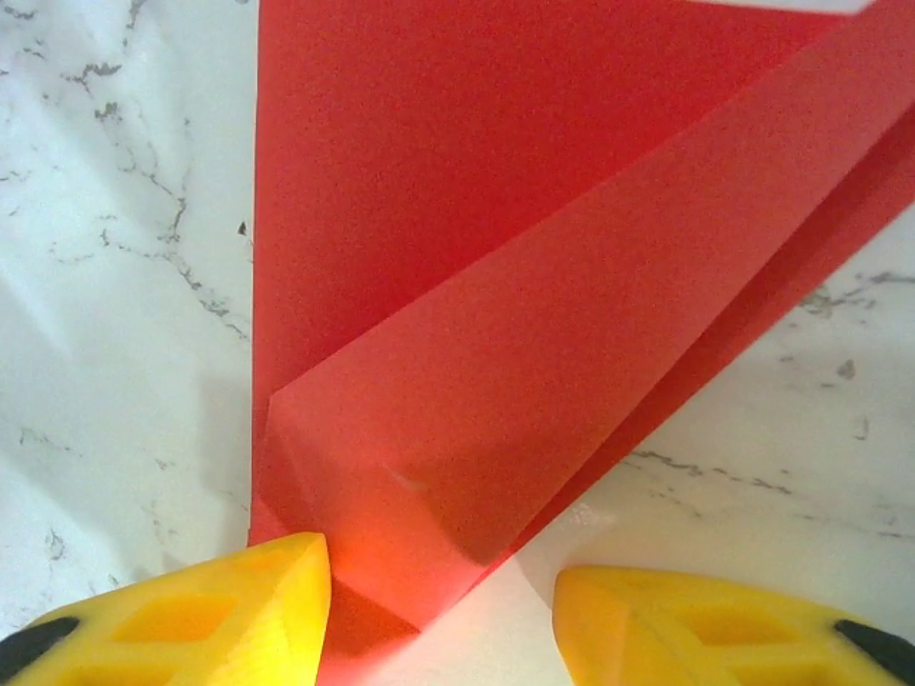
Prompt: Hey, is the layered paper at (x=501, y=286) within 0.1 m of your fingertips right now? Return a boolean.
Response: true

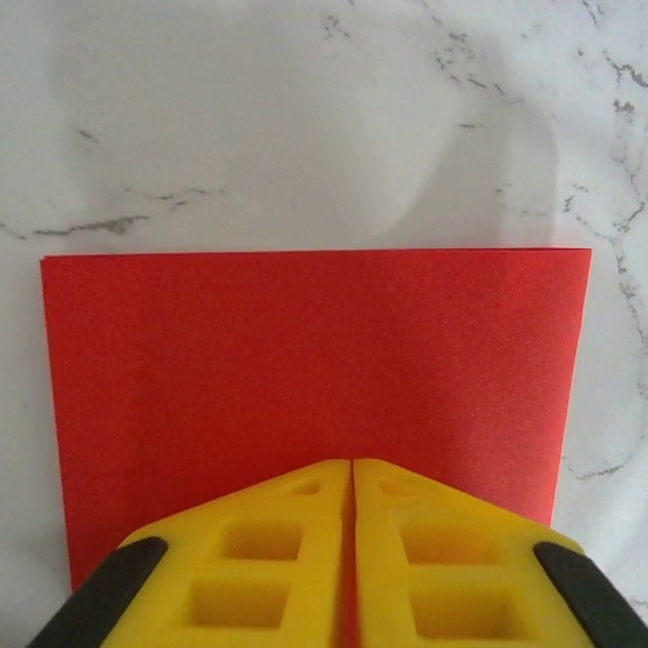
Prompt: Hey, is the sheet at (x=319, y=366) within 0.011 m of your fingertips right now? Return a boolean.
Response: false

